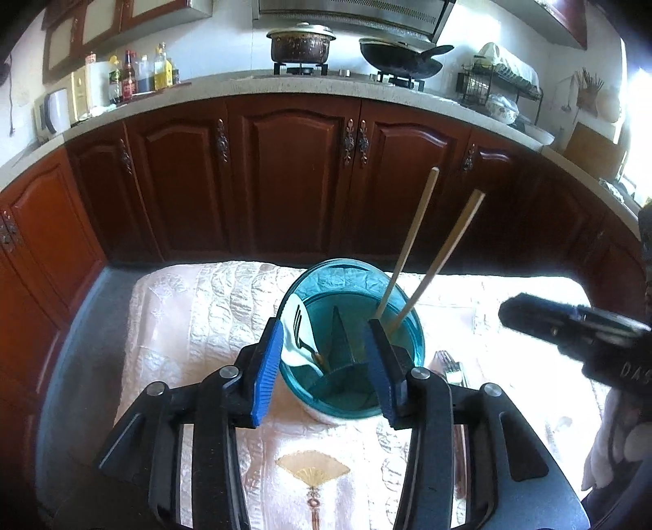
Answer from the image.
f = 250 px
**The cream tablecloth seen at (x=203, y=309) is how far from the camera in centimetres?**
28.1 centimeters.

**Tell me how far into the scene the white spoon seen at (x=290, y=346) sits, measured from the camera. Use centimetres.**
17.8 centimeters.

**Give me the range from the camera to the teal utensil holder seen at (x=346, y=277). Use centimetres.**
21.7 centimeters.

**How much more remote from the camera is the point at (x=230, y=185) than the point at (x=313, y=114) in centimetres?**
13.8 centimeters.

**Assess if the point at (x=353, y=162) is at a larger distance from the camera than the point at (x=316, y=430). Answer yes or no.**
Yes.

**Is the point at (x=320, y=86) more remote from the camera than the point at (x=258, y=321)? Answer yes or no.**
Yes.

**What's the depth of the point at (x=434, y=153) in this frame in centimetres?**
73.1 centimeters.

